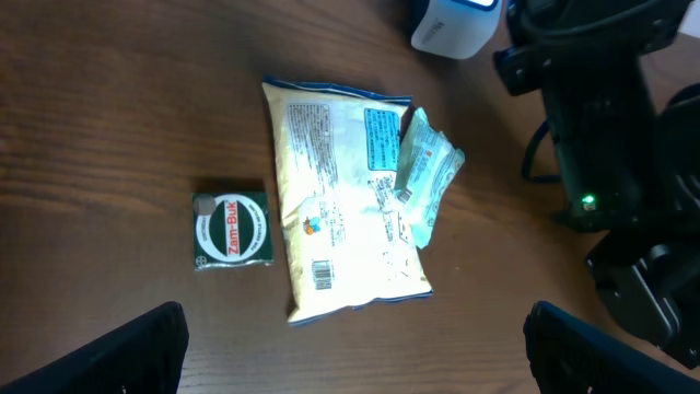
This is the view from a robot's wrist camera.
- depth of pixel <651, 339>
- 21.5 centimeters.
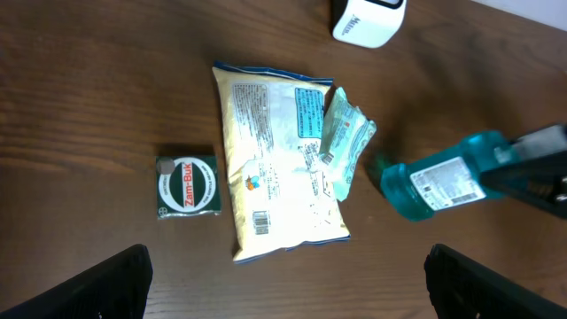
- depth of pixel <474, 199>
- 30.2 centimeters.
